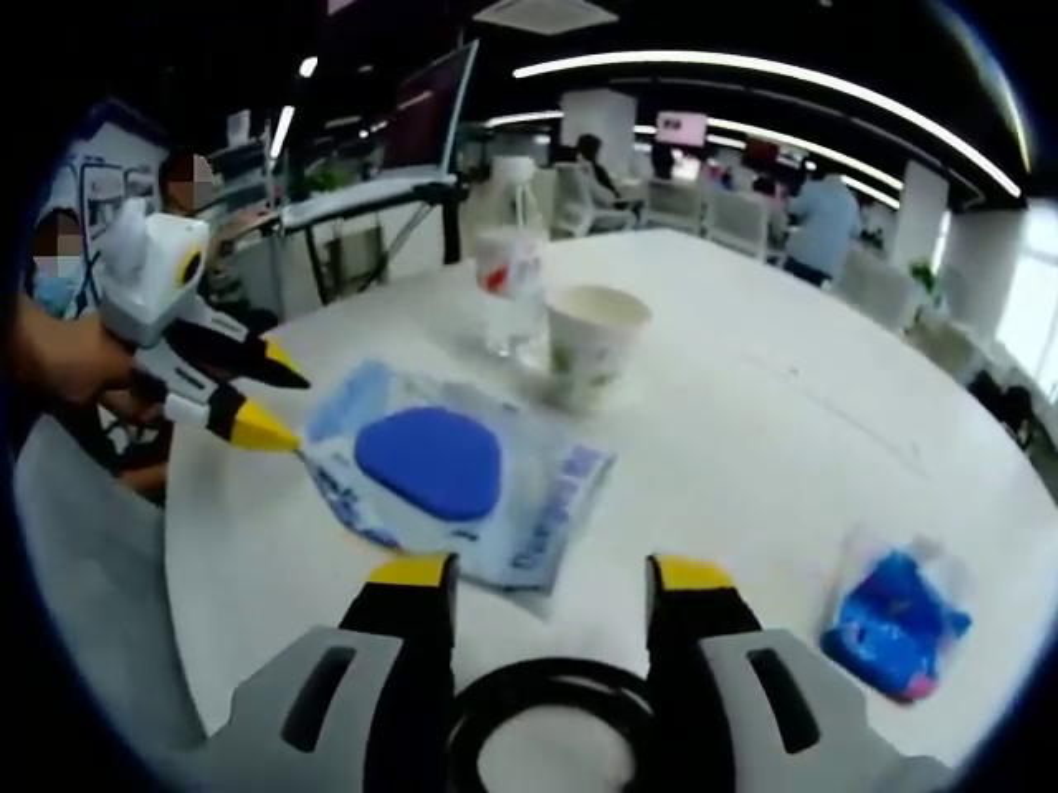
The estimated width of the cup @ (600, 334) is 58 millimeters.
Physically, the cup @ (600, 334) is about 95 millimeters in length.
